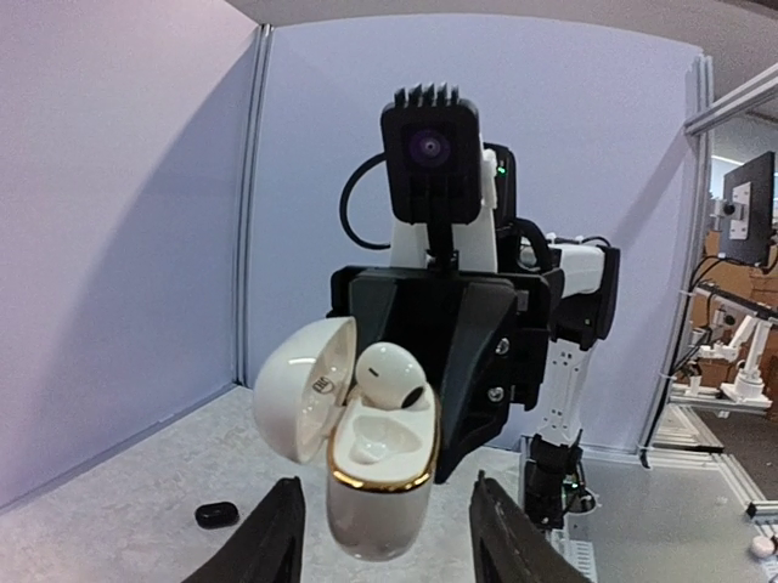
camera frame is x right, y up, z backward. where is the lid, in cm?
(-1.6, -2.0, -8.2)
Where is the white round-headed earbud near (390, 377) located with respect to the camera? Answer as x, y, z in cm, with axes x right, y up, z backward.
(0.1, -2.2, -9.6)
